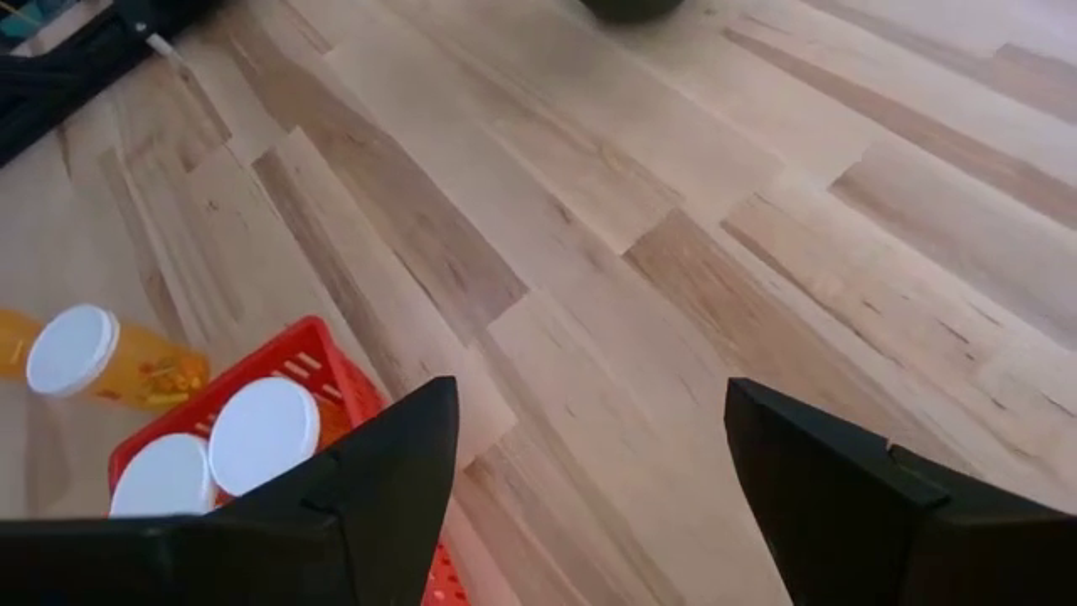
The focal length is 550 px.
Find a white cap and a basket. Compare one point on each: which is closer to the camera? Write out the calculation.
White cap: at (266, 426), depth ~ 20.5 cm
Basket: at (300, 356), depth ~ 24.2 cm
Depths: 20.5 < 24.2
Answer: white cap
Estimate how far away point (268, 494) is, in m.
0.06
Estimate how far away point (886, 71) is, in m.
0.27
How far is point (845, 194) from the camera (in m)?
0.25
